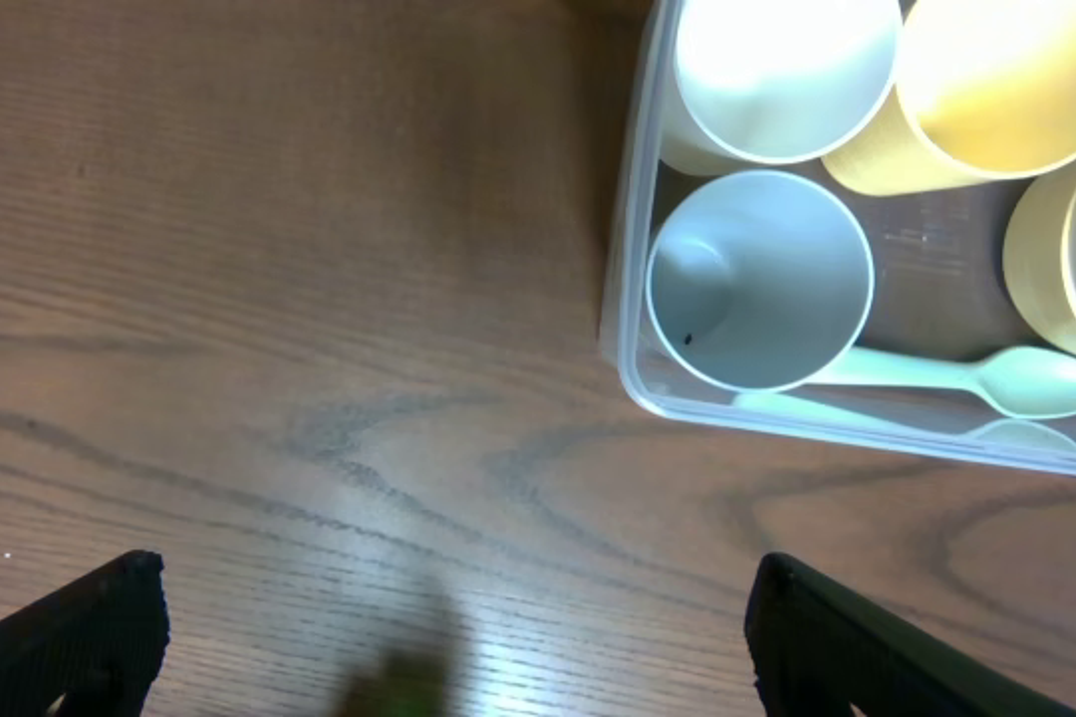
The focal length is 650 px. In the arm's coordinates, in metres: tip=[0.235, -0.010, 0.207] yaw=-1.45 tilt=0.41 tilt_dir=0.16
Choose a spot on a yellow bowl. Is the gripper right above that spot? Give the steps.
Yellow bowl: at (1043, 236)
Going straight down, the gripper lands at: (450, 407)
Gap right in the picture ≈ 0.250 m
Gap up in the picture ≈ 0.081 m
Picture right, in the arm's axes = (cos(yaw), sin(yaw)) = (cos(-1.45), sin(-1.45)) = (0.121, -0.993)
Picture up, in the arm's axes = (-sin(yaw), cos(yaw)) = (0.993, 0.121)
Move = gap right × picture right + gap up × picture up = 0.250 × (0.121, -0.993) + 0.081 × (0.993, 0.121) = (0.111, -0.238) m
Goal = tip + move = (0.235, -0.010) + (0.111, -0.238) = (0.346, -0.248) m
Length of the move = √(0.111² + (-0.238)²) = 0.263 m
Lined up (within 0.02 m)? 0.263 ≥ 0.02, so no
